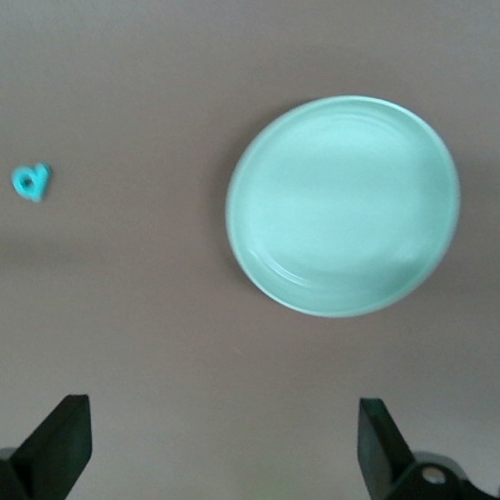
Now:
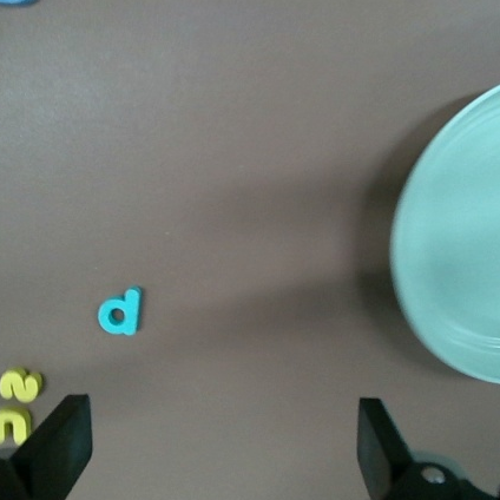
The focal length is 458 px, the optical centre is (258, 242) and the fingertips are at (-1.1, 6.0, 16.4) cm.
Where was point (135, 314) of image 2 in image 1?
[42, 187]
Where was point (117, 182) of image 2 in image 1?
[47, 83]
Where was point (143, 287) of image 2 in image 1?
[51, 167]
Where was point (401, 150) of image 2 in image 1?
[251, 129]
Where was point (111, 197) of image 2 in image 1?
[40, 93]
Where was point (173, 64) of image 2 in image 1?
[111, 8]
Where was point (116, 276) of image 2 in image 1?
[32, 152]
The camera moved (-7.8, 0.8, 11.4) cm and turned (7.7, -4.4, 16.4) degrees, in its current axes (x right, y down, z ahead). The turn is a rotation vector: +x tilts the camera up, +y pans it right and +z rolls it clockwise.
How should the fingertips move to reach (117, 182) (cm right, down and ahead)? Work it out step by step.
Match in image 1: (47, 83)
Lens distortion: small
Corrected for the turn = (47, 83) rotated by (-7.7, 4.4, -16.4) degrees = (68, 209)
Parallax in x = 68 − 117 = -49 px
Pixels from centre = 68 − 258 = -190 px
Depth = (focal length × move right − pixels from centre × move ahead) / parallax = (458 × (-7.8) − (-190) × 11.4) / (-49) = (-3572.4 − (-2166)) / (-49) = -1406.4 / (-49) = 28.7 cm
Right of the camera = (x − centre x) × depth / focal length = (117 − 258) × 28.7 / 458 = -8.8 cm
Down from the camera = (y − centre y) × depth / focal length = (182 − 242) × 28.7 / 458 = -3.8 cm
From the fingertips = (right, down, depth) − fingertips = (-8.8, -3.8, 28.7) − (-1.1, 6.0, 16.4) = (-7.7, -9.8, 12.3) cm
Is that point where the fingertips would close? no
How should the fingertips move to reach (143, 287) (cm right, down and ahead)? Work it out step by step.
Match in image 1: (51, 167)
Lens distortion: small
Corrected for the turn = (51, 167) rotated by (-7.7, 4.4, -16.4) degrees = (89, 284)
Parallax in x = 89 − 143 = -54 px
Pixels from centre = 89 − 258 = -169 px
Depth = (focal length × move right − pixels from centre × move ahead) / parallax = (458 × (-7.8) − (-169) × 11.4) / (-54) = (-3572.4 − (-1926.6)) / (-54) = -1645.8 / (-54) = 30.5 cm
Right of the camera = (x − centre x) × depth / focal length = (143 − 258) × 30.5 / 458 = -7.7 cm
Down from the camera = (y − centre y) × depth / focal length = (287 − 242) × 30.5 / 458 = 3.0 cm
From the fingertips = (right, down, depth) − fingertips = (-7.7, 3.0, 30.5) − (-1.1, 6.0, 16.4) = (-6.6, -3.0, 14.1) cm
Is that point where the fingertips would close? no
